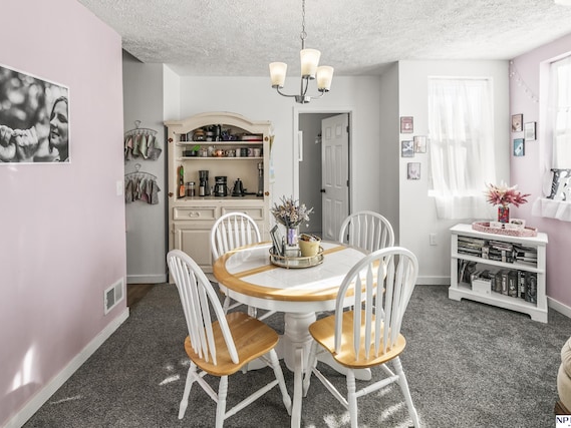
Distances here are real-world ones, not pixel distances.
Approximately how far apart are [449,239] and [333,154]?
2.15 meters

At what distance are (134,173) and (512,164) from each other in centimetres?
411

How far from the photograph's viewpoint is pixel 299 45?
11.2 ft

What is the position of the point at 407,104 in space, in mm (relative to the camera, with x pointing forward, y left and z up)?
(3997, -1321, 1180)

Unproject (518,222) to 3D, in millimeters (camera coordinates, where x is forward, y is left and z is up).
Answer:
(3413, -2140, -74)

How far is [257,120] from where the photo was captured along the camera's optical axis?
14.9ft

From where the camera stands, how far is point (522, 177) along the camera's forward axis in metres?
3.78

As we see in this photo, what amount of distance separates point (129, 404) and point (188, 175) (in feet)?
9.88

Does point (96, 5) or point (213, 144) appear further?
point (213, 144)

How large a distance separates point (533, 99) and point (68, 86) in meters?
3.97

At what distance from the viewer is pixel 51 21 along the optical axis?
2147 mm

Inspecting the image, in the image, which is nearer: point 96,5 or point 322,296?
point 322,296

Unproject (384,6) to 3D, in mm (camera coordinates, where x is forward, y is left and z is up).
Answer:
(2601, -698, 1459)

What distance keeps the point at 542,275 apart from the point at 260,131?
3.03 metres

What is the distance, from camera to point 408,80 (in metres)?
3.97

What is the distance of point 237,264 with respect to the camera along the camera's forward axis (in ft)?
7.31

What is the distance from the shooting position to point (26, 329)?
6.33 ft

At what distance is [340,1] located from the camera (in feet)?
8.25

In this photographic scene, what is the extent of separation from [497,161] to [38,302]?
14.0ft

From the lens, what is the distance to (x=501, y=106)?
396 cm

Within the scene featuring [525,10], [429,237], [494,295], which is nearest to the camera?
[525,10]

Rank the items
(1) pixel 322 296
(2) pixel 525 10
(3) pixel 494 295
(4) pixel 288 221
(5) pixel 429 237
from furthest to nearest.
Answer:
(5) pixel 429 237, (3) pixel 494 295, (2) pixel 525 10, (4) pixel 288 221, (1) pixel 322 296

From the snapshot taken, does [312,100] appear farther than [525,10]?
Yes
